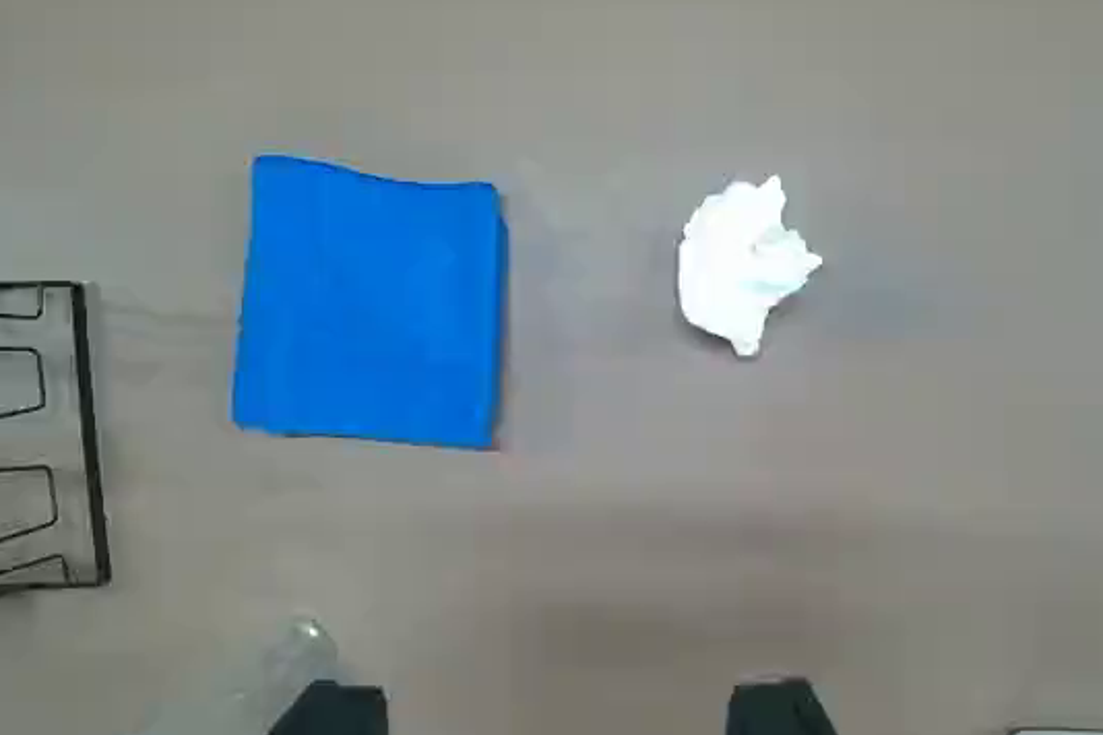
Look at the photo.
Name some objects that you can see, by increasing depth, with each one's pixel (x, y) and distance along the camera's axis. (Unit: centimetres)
- crumpled white paper: [736, 257], 55.1 cm
- blue cloth: [372, 306], 55.3 cm

